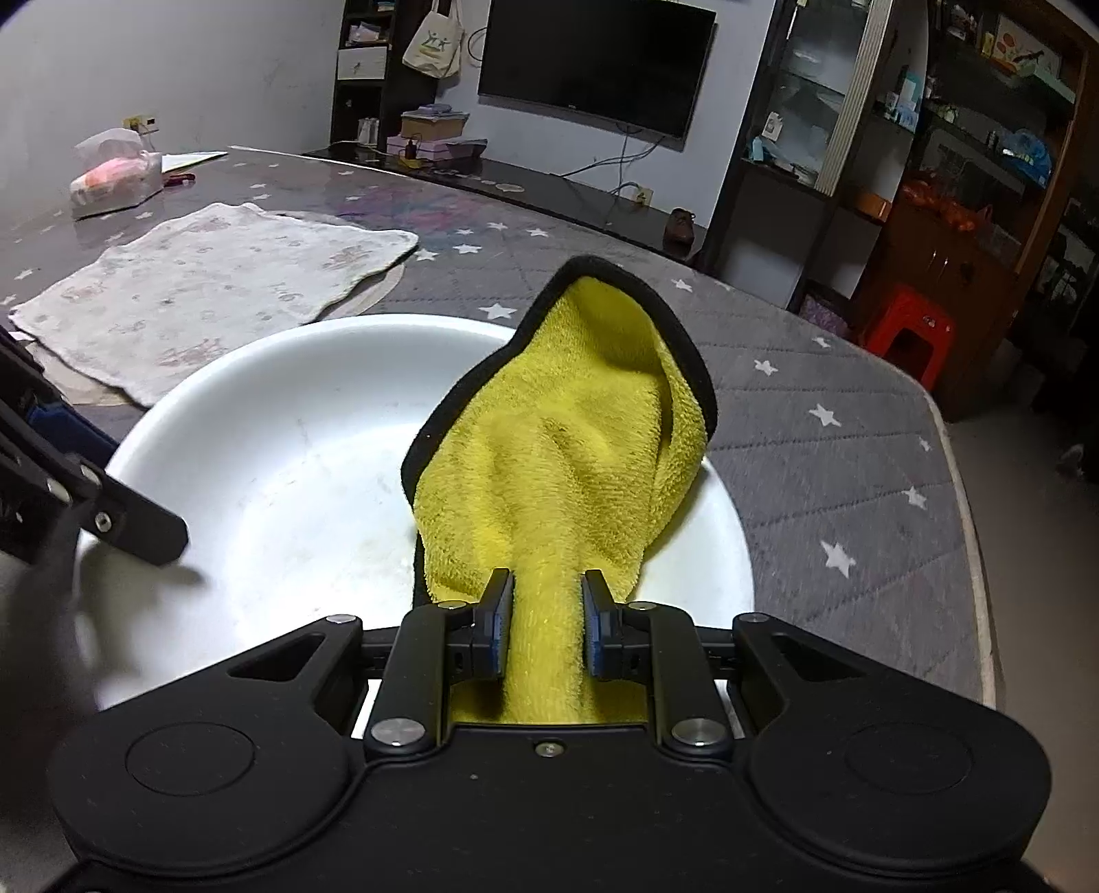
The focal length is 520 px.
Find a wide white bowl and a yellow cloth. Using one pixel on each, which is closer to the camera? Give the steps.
Wide white bowl: pixel (276, 450), depth ≈ 19.2 cm
Yellow cloth: pixel (570, 460), depth ≈ 16.6 cm
Depths: 16.6 < 19.2
Closer: yellow cloth
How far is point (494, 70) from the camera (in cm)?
191.9
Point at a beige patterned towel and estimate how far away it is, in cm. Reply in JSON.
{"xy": [223, 277], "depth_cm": 31.9}
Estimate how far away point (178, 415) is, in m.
0.157
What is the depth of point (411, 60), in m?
1.838
